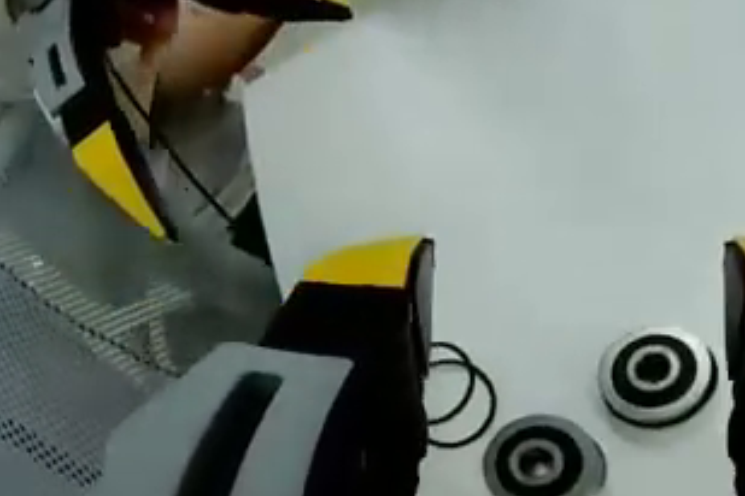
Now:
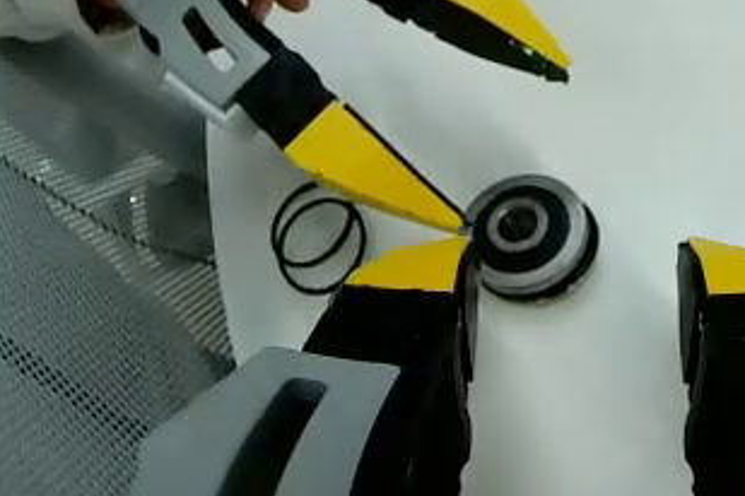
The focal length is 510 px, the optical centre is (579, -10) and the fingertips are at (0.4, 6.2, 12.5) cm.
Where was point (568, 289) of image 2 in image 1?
[695, 414]
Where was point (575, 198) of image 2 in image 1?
[695, 340]
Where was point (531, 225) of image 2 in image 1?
[666, 368]
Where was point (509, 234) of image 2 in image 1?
[646, 376]
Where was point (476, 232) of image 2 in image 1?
[616, 375]
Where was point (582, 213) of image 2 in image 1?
[705, 354]
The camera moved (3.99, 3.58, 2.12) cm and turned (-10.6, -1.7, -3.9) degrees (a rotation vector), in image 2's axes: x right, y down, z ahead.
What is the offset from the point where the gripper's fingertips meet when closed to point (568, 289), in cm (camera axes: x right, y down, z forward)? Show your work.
Same point in image 1: (695, 414)
Lens distortion: too large to triangulate
Depth by eye ≈ 13.2 cm
Right of the camera ≈ -0.3 cm
Down from the camera ≈ 8.8 cm
From the fingertips = (right, down, depth) - fingertips = (-0.3, 8.8, 13.2) - (0.4, 6.2, 12.5) = (-0.7, 2.6, 0.7) cm
Between the fingers? no
